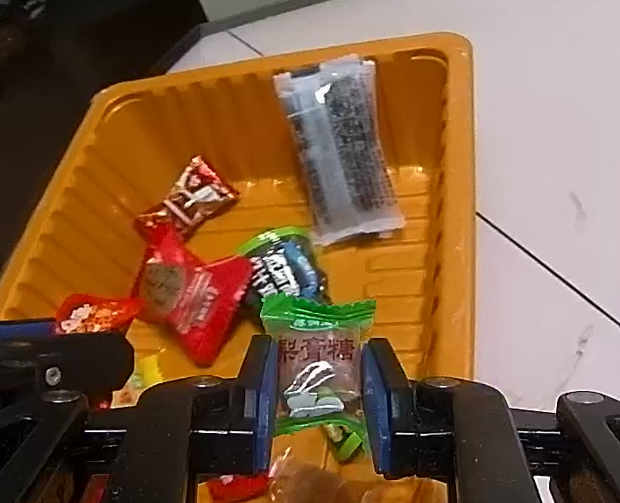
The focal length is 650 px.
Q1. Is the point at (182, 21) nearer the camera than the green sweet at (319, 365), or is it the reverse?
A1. green sweet at (319, 365)

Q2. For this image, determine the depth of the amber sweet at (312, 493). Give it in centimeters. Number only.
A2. 24.3

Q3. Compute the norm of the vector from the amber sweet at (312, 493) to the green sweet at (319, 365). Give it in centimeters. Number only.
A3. 13.0

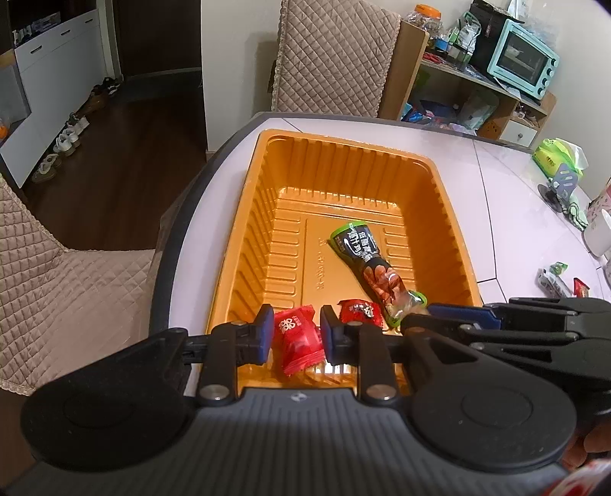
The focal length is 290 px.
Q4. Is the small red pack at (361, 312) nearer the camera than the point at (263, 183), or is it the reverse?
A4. small red pack at (361, 312)

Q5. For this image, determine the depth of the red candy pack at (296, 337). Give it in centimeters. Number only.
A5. 20.7

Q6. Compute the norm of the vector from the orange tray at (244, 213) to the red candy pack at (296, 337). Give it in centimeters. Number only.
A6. 10.8

